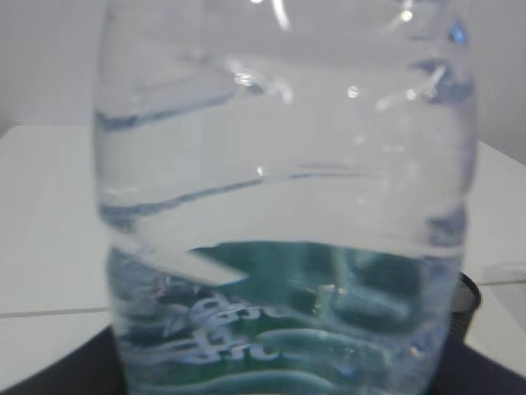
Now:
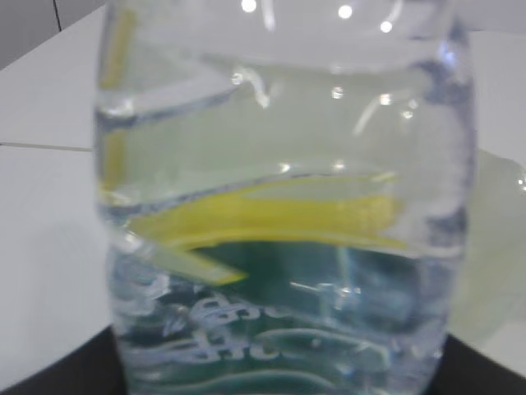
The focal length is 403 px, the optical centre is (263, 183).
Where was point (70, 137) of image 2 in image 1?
out of view
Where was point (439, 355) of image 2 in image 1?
on the gripper
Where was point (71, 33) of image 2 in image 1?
out of view
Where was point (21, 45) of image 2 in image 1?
out of view
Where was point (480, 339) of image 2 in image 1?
out of view
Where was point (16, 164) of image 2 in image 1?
out of view
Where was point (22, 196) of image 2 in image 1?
out of view
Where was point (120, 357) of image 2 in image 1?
on the gripper
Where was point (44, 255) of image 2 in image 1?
out of view
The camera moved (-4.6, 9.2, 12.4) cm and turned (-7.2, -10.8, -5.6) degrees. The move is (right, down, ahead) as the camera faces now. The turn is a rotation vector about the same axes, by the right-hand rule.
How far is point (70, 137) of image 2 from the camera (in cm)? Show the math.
Same point in image 1: out of view, so can't triangulate
Depth ≈ 38.5 cm
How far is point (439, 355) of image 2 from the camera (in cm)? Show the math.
Same point in image 1: it moves with the camera, so can't triangulate
Depth ≈ 7.4 cm
